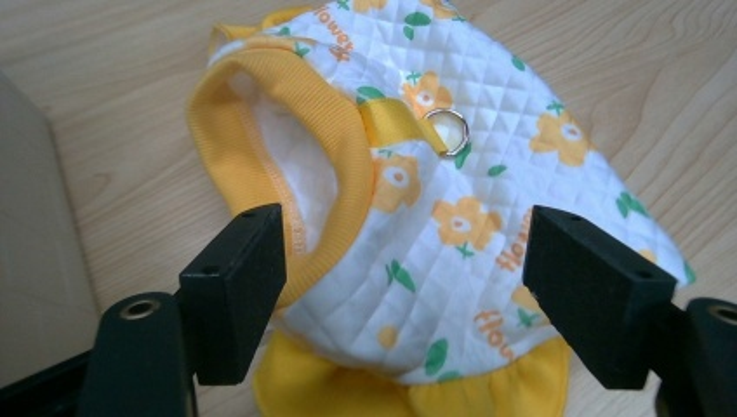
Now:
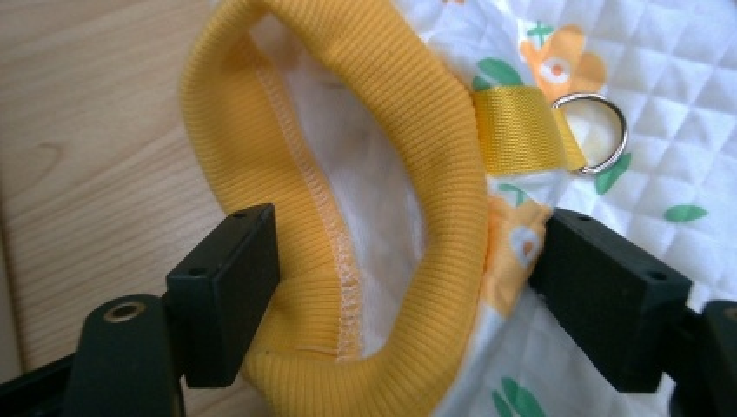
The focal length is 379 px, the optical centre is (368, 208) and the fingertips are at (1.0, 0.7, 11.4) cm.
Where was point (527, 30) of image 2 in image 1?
[406, 76]
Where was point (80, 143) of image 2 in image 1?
[121, 171]
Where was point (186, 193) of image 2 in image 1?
[195, 195]
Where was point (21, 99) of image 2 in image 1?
[80, 148]
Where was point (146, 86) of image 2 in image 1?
[164, 132]
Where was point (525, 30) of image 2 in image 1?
[405, 76]
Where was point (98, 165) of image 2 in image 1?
[134, 184]
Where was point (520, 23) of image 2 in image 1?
[401, 72]
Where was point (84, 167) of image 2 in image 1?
[125, 186]
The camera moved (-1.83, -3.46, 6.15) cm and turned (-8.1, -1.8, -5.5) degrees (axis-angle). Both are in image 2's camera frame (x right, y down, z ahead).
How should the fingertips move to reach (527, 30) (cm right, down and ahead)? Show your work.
Same point in image 1: (406, 76)
Lens distortion: small
With the camera's turn undone = (406, 76) rotated by (8.1, 1.8, 5.5) degrees = (437, 17)
Shift in x = 437 - 527 = -90 px
Pixels from centre = 437 - 368 = 69 px
Depth = (focal length * move right - pixels from centre * move ahead) / shift = (379 * (-1.83) - 69 * 6.15) / (-90) = (-693.57 - 424.35) / (-90) = -1117.92 / (-90) = 12.4 cm
Right of the camera = (x - centre x) * depth / focal length = (527 - 368) * 12.4 / 379 = 5.2 cm
Down from the camera = (y - centre y) * depth / focal length = (30 - 208) * 12.4 / 379 = -5.8 cm
From the fingertips = (right, down, depth) - fingertips = (5.2, -5.8, 12.4) - (1.0, 0.7, 11.4) = (4.2, -6.5, 1.0) cm
Between the fingers? no
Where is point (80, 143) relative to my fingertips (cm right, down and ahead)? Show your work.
Same point in image 1: (121, 171)
Lens distortion: small
With the camera's turn undone = (121, 171) rotated by (8.1, 1.8, 5.5) degrees = (138, 94)
Shift in x = 138 - 80 = 58 px
Pixels from centre = 138 - 368 = -230 px
Depth = (focal length * move right - pixels from centre * move ahead) / shift = (379 * (-1.83) - (-230) * 6.15) / 58 = (-693.57 - (-1414.5)) / 58 = 720.93 / 58 = 12.4 cm
Right of the camera: about -9.6 cm
Down from the camera: about -2.2 cm
From the fingertips = (right, down, depth) - fingertips = (-9.6, -2.2, 12.4) - (1.0, 0.7, 11.4) = (-10.6, -2.9, 1.0) cm
Between the fingers? no
